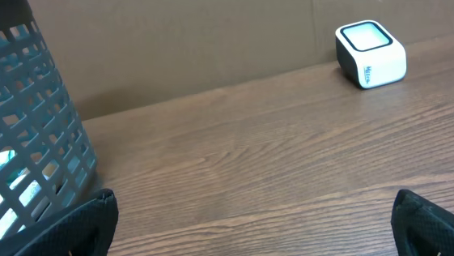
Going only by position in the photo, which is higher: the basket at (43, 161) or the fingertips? the basket at (43, 161)
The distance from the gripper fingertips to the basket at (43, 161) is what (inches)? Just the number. 11.7
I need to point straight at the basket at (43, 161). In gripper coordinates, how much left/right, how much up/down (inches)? 8.9 to the left, 4.1 down
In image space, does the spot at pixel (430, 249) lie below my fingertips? yes
